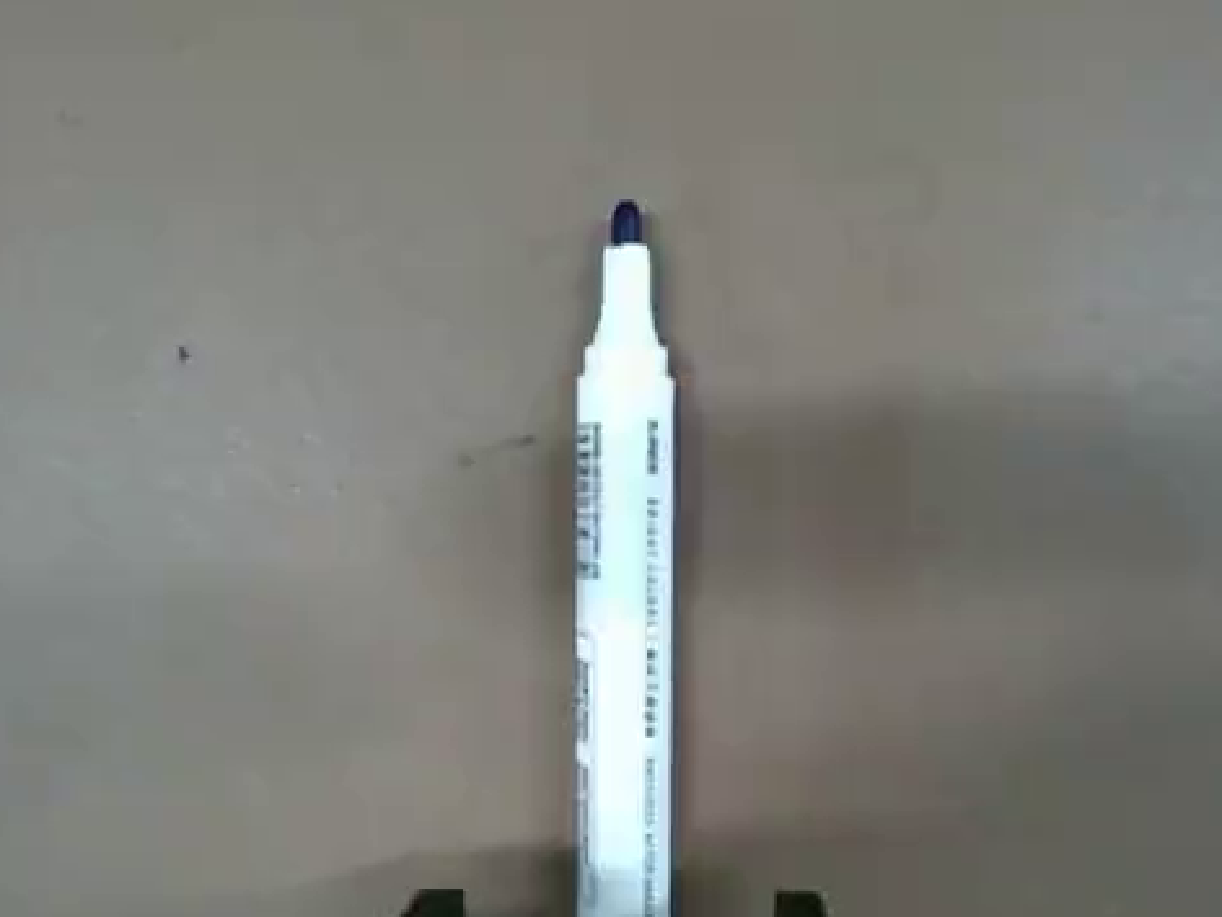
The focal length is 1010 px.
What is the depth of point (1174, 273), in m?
0.16
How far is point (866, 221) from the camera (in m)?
0.16
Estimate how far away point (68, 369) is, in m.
0.16
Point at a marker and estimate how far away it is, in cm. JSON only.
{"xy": [627, 635], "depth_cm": 15.4}
